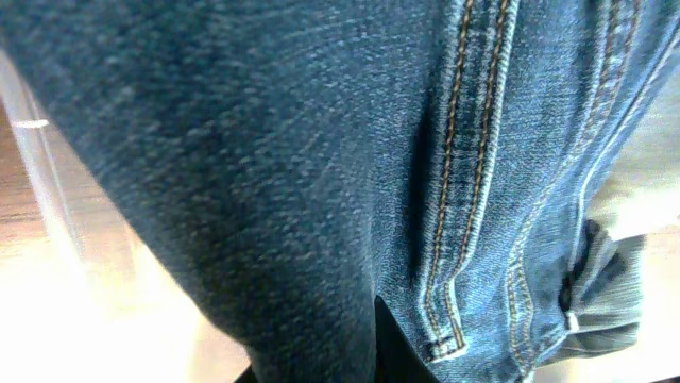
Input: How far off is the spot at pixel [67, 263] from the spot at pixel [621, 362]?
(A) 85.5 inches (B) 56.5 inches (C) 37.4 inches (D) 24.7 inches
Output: (D)
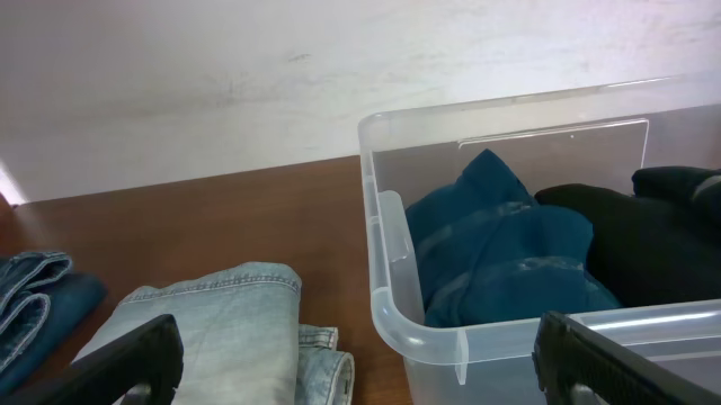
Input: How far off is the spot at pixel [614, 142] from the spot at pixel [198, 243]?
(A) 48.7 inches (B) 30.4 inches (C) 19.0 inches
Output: (C)
